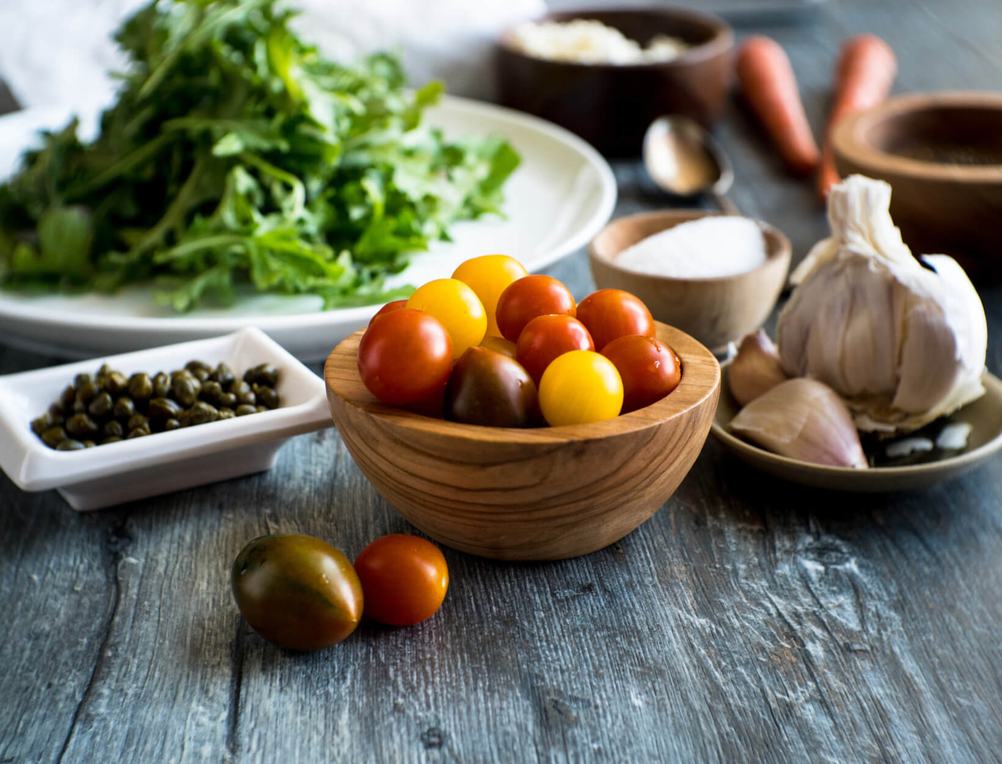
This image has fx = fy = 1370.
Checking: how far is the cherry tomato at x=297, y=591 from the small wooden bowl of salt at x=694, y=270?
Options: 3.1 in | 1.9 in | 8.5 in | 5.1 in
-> 8.5 in
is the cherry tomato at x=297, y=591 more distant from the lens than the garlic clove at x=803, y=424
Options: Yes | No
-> No
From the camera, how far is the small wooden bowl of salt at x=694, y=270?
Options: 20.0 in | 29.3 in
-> 20.0 in
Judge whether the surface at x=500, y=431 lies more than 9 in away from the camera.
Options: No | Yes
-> Yes
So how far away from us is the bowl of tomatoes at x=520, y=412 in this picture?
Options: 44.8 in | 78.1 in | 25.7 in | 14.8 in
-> 14.8 in
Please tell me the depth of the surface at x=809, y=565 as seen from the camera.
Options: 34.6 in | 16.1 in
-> 16.1 in
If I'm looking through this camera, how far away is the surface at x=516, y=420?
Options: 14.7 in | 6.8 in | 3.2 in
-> 14.7 in
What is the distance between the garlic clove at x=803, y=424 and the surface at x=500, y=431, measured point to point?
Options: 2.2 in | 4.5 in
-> 4.5 in
